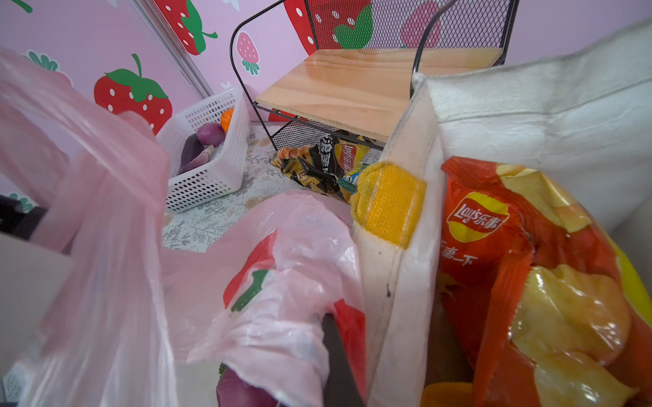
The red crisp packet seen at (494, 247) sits 159 mm from the camera.
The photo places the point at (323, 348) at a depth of 73 mm.
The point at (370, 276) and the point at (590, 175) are 149 mm apart.
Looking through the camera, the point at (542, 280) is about 115 mm away.
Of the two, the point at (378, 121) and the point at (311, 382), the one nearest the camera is the point at (311, 382).
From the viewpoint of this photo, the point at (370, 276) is 109 mm away.
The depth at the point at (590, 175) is 137 mm.
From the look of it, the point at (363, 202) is 116 mm from the camera.
